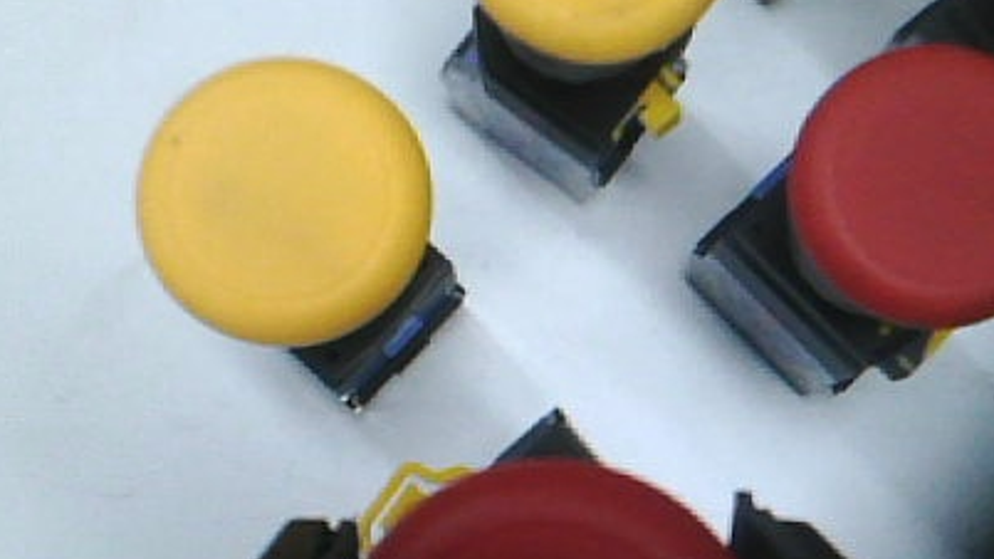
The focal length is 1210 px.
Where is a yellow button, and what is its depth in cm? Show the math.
Position in the image: (283, 186)
Edges: (139, 202), (429, 202)
Size in the image = 429 - 139 = 290 px
True size ~ 3.7 cm
Distance = focal length * true size / size in the image = 1210 * 3.7 / 290 = 15.4 cm
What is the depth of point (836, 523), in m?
0.228
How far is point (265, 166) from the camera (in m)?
0.156
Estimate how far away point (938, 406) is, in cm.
23.2
